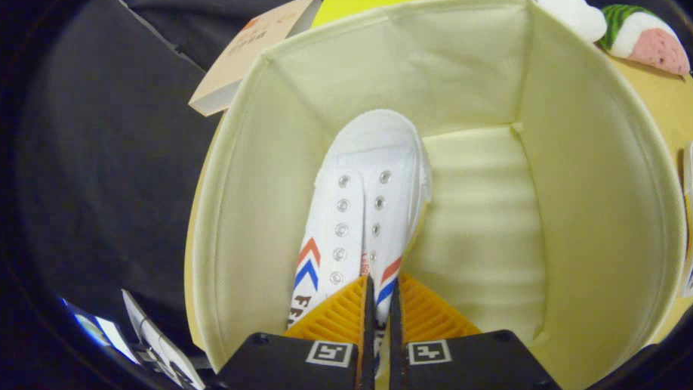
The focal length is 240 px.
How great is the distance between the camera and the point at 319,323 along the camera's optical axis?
10.1 centimetres

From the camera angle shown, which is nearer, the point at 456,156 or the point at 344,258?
the point at 344,258

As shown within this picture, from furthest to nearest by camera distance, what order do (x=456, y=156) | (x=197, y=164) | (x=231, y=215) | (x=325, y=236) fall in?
(x=197, y=164) → (x=456, y=156) → (x=325, y=236) → (x=231, y=215)

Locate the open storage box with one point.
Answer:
(595, 201)

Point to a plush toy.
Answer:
(644, 38)

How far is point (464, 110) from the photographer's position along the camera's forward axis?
0.180 m

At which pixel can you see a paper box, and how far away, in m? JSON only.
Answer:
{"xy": [255, 50], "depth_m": 0.240}

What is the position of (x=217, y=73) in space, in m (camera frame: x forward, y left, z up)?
(0.259, 0.188, 0.182)

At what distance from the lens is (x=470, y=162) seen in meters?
0.206

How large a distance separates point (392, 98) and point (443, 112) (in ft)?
0.162

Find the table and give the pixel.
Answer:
[678, 118]

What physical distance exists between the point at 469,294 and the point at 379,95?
0.653 feet

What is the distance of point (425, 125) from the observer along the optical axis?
208mm

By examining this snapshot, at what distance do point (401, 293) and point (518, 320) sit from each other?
4.95 inches

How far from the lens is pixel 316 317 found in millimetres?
104

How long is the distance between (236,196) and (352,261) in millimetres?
83

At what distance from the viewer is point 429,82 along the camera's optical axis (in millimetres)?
154

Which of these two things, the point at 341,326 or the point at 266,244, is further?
the point at 266,244

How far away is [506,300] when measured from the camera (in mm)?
149

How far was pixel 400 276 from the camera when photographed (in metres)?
0.133

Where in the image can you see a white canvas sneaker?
[364, 201]

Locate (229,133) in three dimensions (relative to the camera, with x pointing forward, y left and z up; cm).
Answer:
(12.6, 6.9, 3.9)
